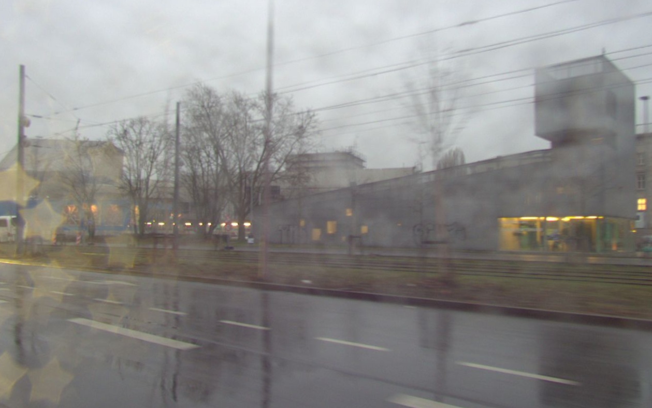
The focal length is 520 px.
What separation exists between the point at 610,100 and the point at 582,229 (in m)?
11.0

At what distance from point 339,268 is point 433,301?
28.6 feet

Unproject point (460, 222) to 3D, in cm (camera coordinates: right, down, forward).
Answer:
(1103, 150, 4306)

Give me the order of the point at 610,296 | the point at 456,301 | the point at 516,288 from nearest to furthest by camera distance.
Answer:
1. the point at 456,301
2. the point at 610,296
3. the point at 516,288

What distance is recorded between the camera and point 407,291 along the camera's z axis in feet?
35.3

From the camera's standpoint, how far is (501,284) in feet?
39.9

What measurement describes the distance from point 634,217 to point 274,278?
38.3 m

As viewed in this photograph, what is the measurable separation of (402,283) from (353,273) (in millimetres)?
3061

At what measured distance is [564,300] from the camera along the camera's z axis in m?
9.47

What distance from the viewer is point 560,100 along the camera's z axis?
38.4 m

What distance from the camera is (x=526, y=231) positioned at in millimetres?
39367

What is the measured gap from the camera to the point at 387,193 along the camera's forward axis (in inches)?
1888

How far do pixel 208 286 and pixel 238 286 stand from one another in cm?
90

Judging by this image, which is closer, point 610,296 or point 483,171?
point 610,296

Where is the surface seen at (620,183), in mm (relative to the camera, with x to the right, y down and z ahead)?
(21710, -1451, 39064)

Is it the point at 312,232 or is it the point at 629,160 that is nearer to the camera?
the point at 629,160

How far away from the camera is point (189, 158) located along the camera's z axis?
5908cm

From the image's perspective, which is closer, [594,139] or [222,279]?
[222,279]

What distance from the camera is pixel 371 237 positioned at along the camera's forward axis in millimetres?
48982

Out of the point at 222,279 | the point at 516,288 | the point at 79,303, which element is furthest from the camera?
the point at 79,303

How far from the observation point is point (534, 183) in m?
39.3

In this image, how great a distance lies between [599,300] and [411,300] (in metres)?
3.35

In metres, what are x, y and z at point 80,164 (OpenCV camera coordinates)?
(-32.46, -5.01, 67.00)
